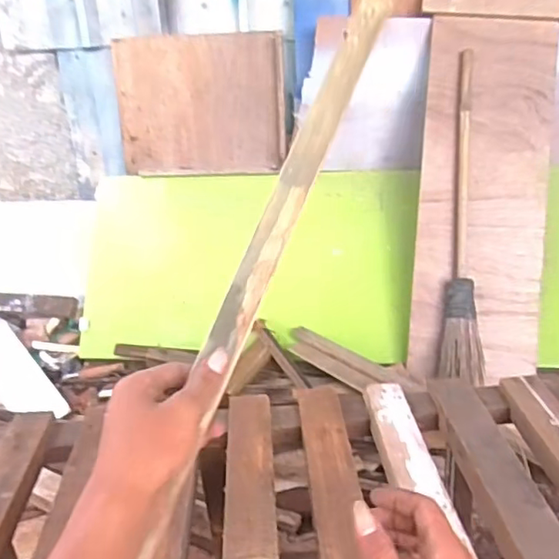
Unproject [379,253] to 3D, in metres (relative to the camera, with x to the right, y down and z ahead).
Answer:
(0.288, -0.075, 1.650)

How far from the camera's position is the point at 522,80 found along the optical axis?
147.1cm

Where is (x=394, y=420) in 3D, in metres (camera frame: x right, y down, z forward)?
(0.159, 0.195, 0.787)

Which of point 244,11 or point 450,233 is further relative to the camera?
point 244,11

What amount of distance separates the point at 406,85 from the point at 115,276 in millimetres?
993

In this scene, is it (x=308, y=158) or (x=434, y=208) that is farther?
(x=434, y=208)

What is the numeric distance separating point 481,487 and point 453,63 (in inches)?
45.67

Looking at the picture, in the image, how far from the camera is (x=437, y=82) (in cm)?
150.7

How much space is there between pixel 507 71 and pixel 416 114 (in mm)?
253

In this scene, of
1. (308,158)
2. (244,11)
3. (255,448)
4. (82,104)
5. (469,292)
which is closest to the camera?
(308,158)

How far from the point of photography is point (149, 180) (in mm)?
1724

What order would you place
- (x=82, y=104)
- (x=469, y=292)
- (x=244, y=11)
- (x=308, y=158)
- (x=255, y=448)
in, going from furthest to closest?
(x=82, y=104) → (x=244, y=11) → (x=469, y=292) → (x=255, y=448) → (x=308, y=158)

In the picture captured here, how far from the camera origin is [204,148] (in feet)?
5.76

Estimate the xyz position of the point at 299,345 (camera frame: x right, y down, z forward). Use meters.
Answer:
(0.054, 0.180, 1.562)

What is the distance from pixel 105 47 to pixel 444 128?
1034 millimetres

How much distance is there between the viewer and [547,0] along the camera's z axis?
149.6cm

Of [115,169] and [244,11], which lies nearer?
[244,11]

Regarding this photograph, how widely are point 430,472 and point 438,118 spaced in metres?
1.06

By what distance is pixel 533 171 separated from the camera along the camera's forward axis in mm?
1443

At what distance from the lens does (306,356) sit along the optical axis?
4.969ft

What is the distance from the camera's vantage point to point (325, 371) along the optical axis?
1.45 m

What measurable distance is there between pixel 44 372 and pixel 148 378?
1373 millimetres

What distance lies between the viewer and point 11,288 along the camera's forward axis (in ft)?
6.73
